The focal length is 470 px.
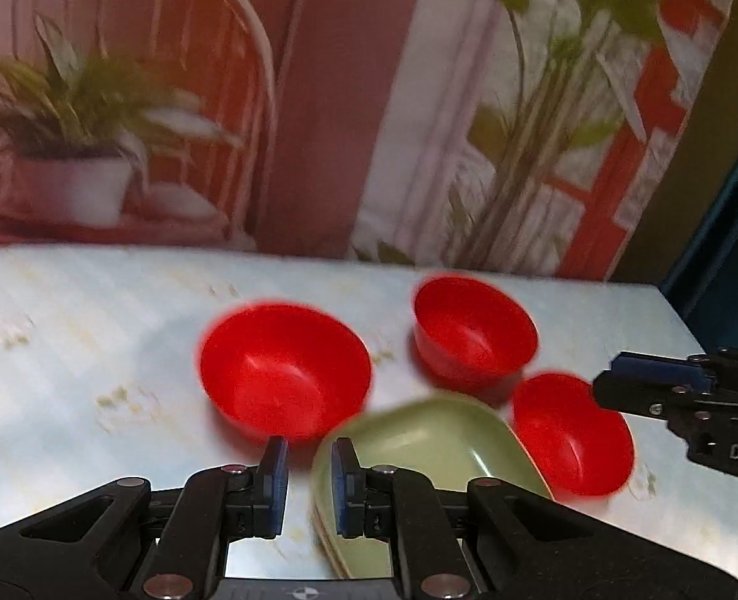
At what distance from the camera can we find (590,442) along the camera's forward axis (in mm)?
328

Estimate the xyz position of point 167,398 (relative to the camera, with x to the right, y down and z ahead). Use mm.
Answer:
(-132, 65, 292)

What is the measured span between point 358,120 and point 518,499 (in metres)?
0.413

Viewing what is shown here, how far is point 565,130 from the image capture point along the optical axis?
45.8 centimetres

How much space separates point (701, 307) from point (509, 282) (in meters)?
0.461

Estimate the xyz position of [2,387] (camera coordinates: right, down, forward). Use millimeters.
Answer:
(-252, 59, 255)

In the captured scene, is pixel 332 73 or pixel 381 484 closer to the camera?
pixel 381 484

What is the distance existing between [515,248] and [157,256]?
15.81 inches

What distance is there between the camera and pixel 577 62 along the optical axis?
0.409m

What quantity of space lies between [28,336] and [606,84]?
23.29 inches

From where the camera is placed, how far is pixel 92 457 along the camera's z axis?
0.790 feet

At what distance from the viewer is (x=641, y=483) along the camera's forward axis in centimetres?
32.4

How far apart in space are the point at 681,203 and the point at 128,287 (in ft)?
2.246

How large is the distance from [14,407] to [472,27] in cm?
48.8

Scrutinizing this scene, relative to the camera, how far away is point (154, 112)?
395 mm

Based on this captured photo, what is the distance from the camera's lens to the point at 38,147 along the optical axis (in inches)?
15.18

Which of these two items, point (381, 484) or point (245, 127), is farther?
point (245, 127)

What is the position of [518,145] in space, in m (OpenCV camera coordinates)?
(0.162, -0.163, 0.469)

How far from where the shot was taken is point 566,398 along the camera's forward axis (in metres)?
0.337

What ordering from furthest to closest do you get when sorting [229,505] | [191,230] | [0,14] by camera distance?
[191,230], [0,14], [229,505]

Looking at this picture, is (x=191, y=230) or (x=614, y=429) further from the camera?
(x=191, y=230)

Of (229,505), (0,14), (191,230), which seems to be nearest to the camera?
(229,505)

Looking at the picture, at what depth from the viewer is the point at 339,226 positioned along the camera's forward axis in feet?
1.705
